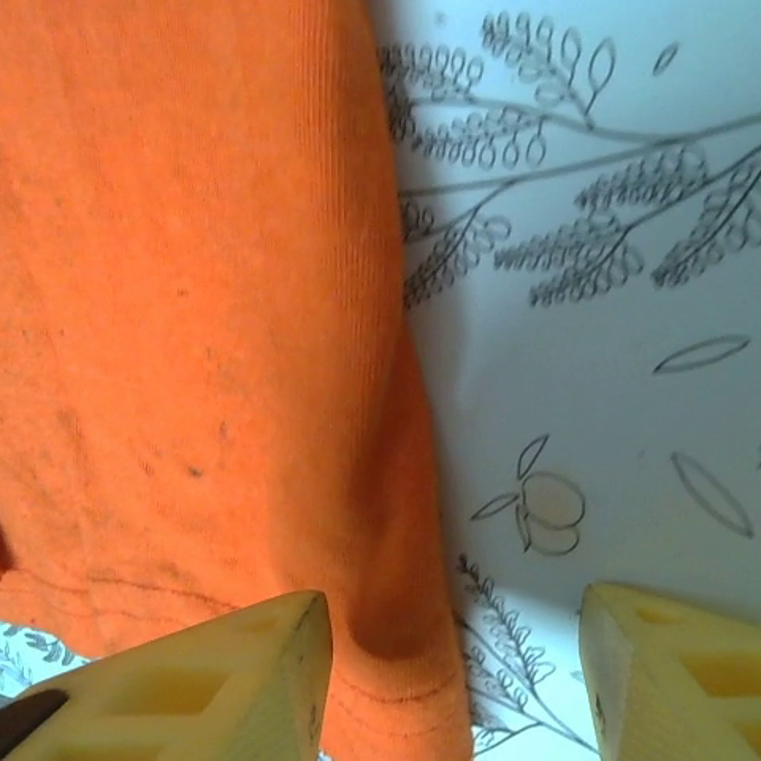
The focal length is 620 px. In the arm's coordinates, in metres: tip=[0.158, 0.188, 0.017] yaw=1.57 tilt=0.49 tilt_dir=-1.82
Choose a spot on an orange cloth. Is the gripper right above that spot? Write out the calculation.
Orange cloth: pixel (184, 419)
Where the gripper would land: (479, 585)
Error right in the image ≈ -0.055 m
Error up in the image ≈ 0.022 m
Image right, in the arm's axes = (cos(yaw), sin(yaw)) = (cos(1.57), sin(1.57)) = (0.001, 1.000)
Image up, in the arm's axes = (-sin(yaw), cos(yaw)) = (-1.000, 0.001)
Move = error right · image right + error up · image up = -0.055 · (0.001, 1.000) + 0.022 · (-1.000, 0.001) = (-0.022, -0.055) m
Goal = tip + move = (0.158, 0.188) + (-0.022, -0.055) = (0.136, 0.133) m
Distance to move = √((-0.022)² + (-0.055)²) = 0.059 m
Lined up (within 0.02 m)? 0.059 ≥ 0.02, so no
